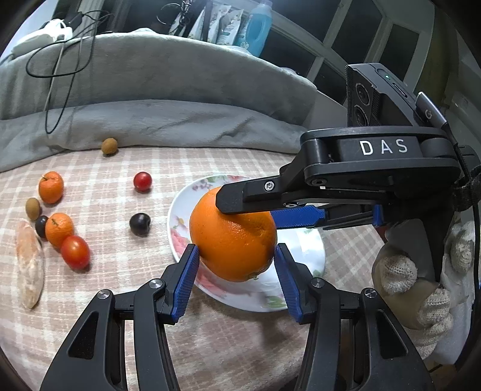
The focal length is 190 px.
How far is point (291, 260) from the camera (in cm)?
9.6
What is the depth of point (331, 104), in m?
0.469
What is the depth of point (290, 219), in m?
0.153
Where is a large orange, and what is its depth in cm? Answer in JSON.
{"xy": [236, 246], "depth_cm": 11.1}
